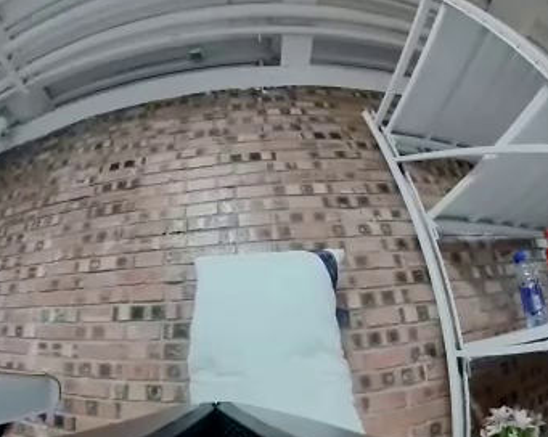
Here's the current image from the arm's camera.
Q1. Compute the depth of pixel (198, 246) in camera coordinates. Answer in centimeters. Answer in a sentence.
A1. The estimated depth of pixel (198, 246) from the camera is 76.0 cm.

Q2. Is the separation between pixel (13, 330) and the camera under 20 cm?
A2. Nope.

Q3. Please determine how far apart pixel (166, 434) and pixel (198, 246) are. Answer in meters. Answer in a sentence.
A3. A string stretched from pixel (166, 434) to pixel (198, 246) would measure 0.735 m.

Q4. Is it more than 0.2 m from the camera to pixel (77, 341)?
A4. Yep.

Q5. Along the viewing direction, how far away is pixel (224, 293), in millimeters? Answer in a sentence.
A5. Relative to the camera, pixel (224, 293) sits at a depth of 512 mm.

